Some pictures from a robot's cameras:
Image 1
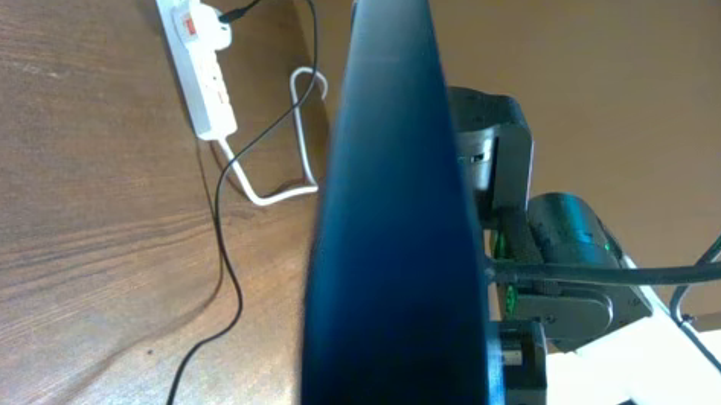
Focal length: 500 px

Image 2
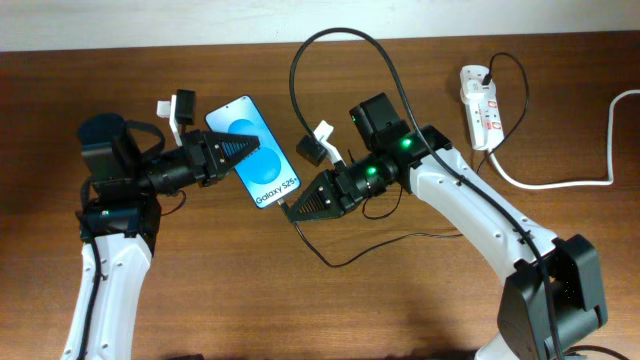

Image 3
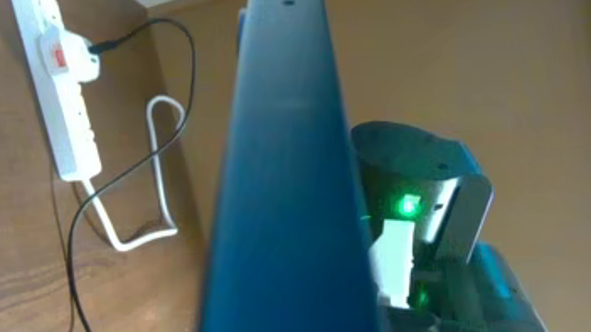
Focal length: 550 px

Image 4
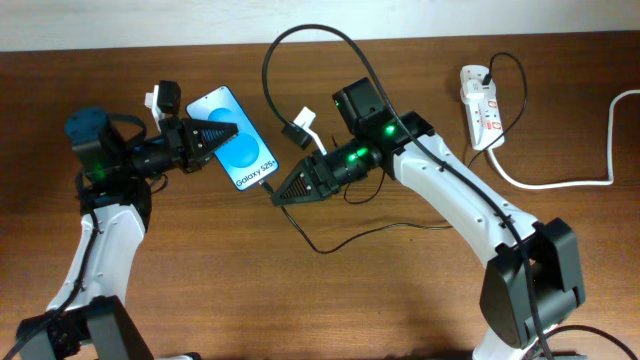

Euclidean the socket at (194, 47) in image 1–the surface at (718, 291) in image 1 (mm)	950
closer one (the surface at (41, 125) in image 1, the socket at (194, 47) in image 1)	surface at (41, 125) in image 1
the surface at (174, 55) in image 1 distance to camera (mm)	586
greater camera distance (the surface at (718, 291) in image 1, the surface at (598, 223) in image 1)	surface at (718, 291) in image 1
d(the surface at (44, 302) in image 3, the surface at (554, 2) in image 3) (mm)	926
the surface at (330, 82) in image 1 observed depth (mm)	1031
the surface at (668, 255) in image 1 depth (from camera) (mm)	850
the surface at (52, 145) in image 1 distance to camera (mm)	411
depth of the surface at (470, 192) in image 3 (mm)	254
